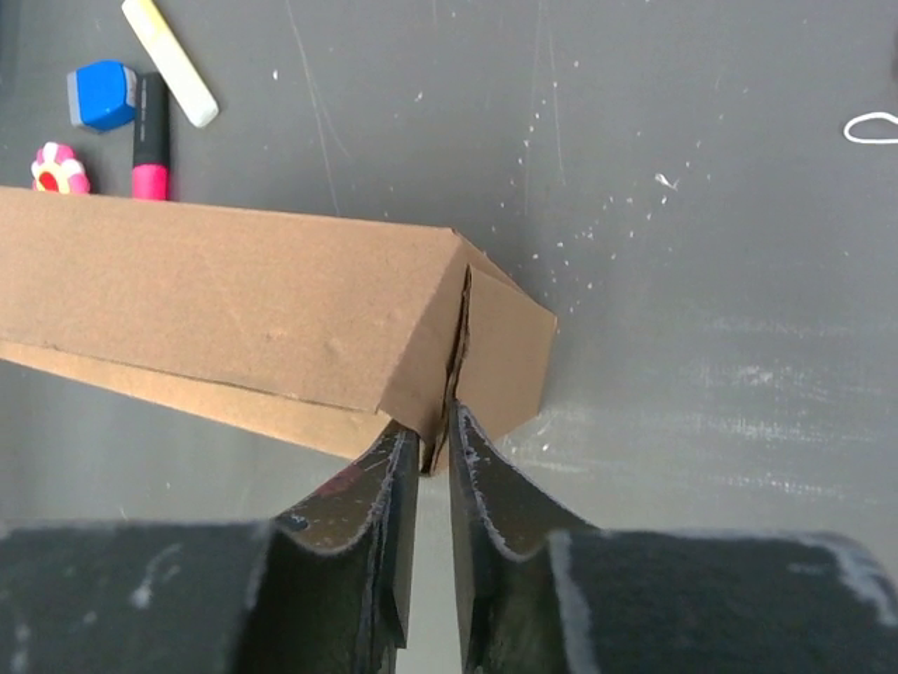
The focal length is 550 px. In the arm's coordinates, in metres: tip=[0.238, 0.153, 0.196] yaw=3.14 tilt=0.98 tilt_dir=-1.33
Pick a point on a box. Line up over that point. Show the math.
Box: pixel (306, 330)
Spot straight below the gripper: (435, 416)
Offset right in the image ≈ -0.030 m
Offset up in the image ≈ 0.022 m
Image right, in the arm's axes = (cos(yaw), sin(yaw)) = (cos(3.14), sin(3.14)) = (-1.000, 0.002)
Image up, in the arm's axes = (-sin(yaw), cos(yaw)) = (-0.002, -1.000)
Move = offset right * image right + offset up * image up = -0.030 * (-1.000, 0.002) + 0.022 * (-0.002, -1.000) = (0.030, -0.022) m
Target = tip + move = (0.238, 0.153) + (0.030, -0.022) = (0.268, 0.131) m
Distance to move = sqrt(0.030^2 + (-0.022)^2) = 0.037 m
Lined up already (within 0.02 m)? 0.037 >= 0.02, so no
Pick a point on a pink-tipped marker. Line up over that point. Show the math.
Pink-tipped marker: pixel (150, 115)
Spot straight below the gripper: (435, 416)
Offset right in the image ≈ -0.283 m
Offset up in the image ≈ 0.203 m
Image right, in the arm's axes = (cos(yaw), sin(yaw)) = (cos(3.14), sin(3.14)) = (-1.000, 0.002)
Image up, in the arm's axes = (-sin(yaw), cos(yaw)) = (-0.002, -1.000)
Move = offset right * image right + offset up * image up = -0.283 * (-1.000, 0.002) + 0.203 * (-0.002, -1.000) = (0.283, -0.204) m
Target = tip + move = (0.238, 0.153) + (0.283, -0.204) = (0.521, -0.051) m
Distance to move = sqrt(0.283^2 + (-0.204)^2) = 0.349 m
Lined up already (within 0.02 m)? 0.349 >= 0.02, so no
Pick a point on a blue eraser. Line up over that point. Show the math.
Blue eraser: pixel (104, 84)
Spot straight below the gripper: (435, 416)
Offset right in the image ≈ -0.320 m
Offset up in the image ≈ 0.228 m
Image right, in the arm's axes = (cos(yaw), sin(yaw)) = (cos(3.14), sin(3.14)) = (-1.000, 0.002)
Image up, in the arm's axes = (-sin(yaw), cos(yaw)) = (-0.002, -1.000)
Move = offset right * image right + offset up * image up = -0.320 * (-1.000, 0.002) + 0.228 * (-0.002, -1.000) = (0.320, -0.229) m
Target = tip + move = (0.238, 0.153) + (0.320, -0.229) = (0.558, -0.076) m
Distance to move = sqrt(0.320^2 + (-0.229)^2) = 0.393 m
Lined up already (within 0.02 m)? 0.393 >= 0.02, so no
